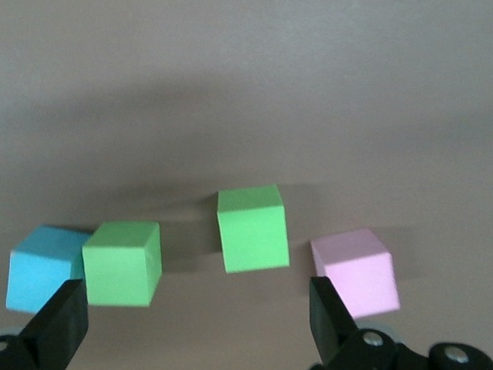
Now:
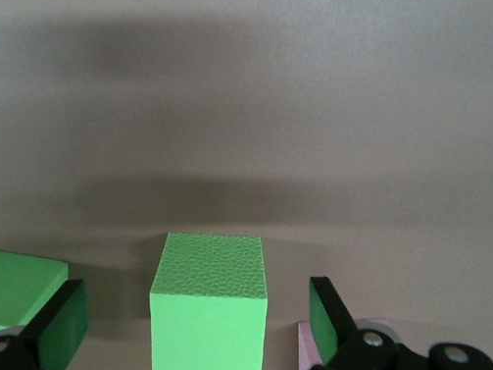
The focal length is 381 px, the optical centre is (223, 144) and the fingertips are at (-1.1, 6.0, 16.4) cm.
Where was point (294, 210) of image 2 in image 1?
[296, 164]
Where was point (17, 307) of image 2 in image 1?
[141, 239]
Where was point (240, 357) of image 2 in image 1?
[274, 247]
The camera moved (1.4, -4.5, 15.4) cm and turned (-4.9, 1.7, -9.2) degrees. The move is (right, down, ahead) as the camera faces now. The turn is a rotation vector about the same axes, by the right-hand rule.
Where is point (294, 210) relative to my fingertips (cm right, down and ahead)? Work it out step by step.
Match in image 1: (296, 164)
Lens distortion: small
With the camera's turn undone = (296, 164) rotated by (4.9, -1.7, 9.2) degrees = (283, 142)
Parallax in y = 142 - 210 = -68 px
Pixels from centre = 142 - 144 = -2 px
Depth = (focal length * move down - pixels from centre * move ahead) / parallax = (381 * (-4.5) - (-2) * 15.4) / (-68) = (-1714.5 - (-30.8)) / (-68) = -1683.7 / (-68) = 24.8 cm
Right of the camera = (x - centre x) * depth / focal length = (294 - 223) * 24.8 / 381 = 4.6 cm
Down from the camera = (y - centre y) * depth / focal length = (210 - 144) * 24.8 / 381 = 4.3 cm
From the fingertips = (right, down, depth) - fingertips = (4.6, 4.3, 24.8) - (-1.1, 6.0, 16.4) = (5.7, -1.7, 8.4) cm
If I closed now, would that point be between the fingertips? no
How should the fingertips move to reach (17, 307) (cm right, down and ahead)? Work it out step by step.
Match in image 1: (141, 239)
Lens distortion: small
With the camera's turn undone = (141, 239) rotated by (4.9, -1.7, 9.2) degrees = (119, 191)
Parallax in y = 191 - 307 = -116 px
Pixels from centre = 191 - 144 = 47 px
Depth = (focal length * move down - pixels from centre * move ahead) / parallax = (381 * (-4.5) - 47 * 15.4) / (-116) = (-1714.5 - 723.8) / (-116) = -2438.3 / (-116) = 21.0 cm
Right of the camera: about -11.6 cm
Down from the camera: about 9.0 cm
From the fingertips = (right, down, depth) - fingertips = (-11.6, 9.0, 21.0) - (-1.1, 6.0, 16.4) = (-10.5, 3.0, 4.6) cm
If I closed now, would that point be between the fingertips? no
